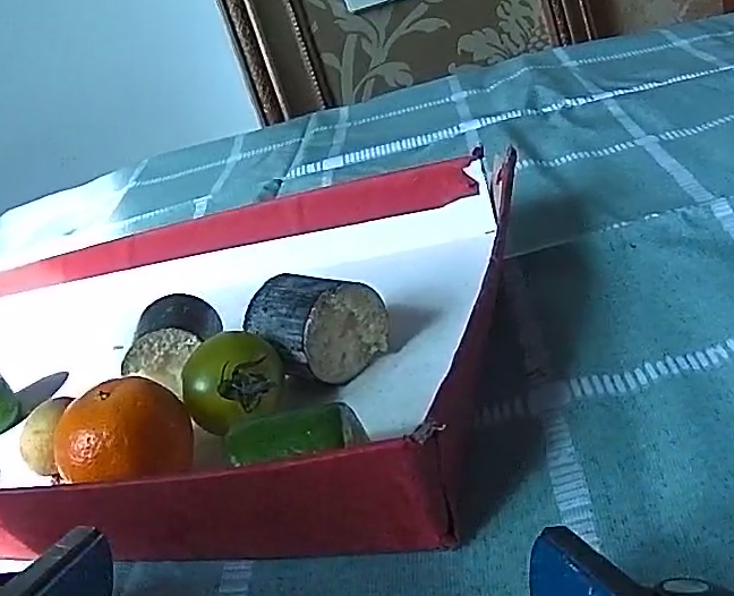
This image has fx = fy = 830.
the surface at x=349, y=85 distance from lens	93.4 centimetres
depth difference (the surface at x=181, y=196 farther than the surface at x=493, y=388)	33.0 centimetres
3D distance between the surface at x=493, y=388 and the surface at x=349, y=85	72.6 centimetres
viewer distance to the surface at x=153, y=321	30.2 centimetres
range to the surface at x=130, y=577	22.6 centimetres
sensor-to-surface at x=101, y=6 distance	88.8 centimetres
